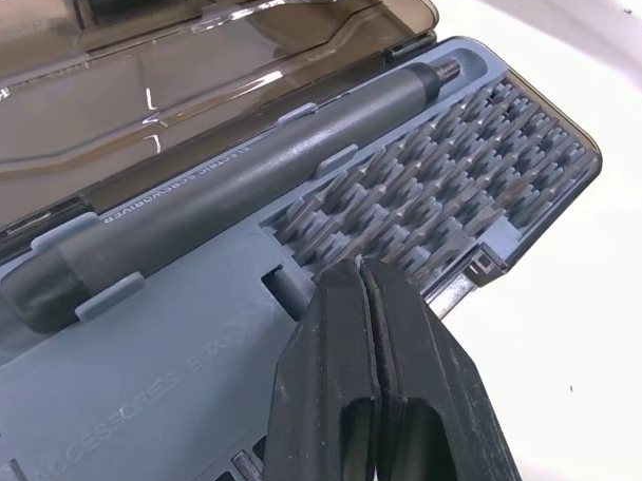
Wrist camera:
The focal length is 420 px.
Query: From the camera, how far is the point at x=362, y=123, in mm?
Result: That's 150 mm.
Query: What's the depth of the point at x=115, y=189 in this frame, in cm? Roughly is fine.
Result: 13 cm, roughly.
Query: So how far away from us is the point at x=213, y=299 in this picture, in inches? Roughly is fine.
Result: 4 in.
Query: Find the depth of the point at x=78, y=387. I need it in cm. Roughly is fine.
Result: 9 cm.
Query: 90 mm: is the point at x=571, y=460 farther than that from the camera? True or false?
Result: true
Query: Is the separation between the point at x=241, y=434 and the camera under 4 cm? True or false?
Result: false
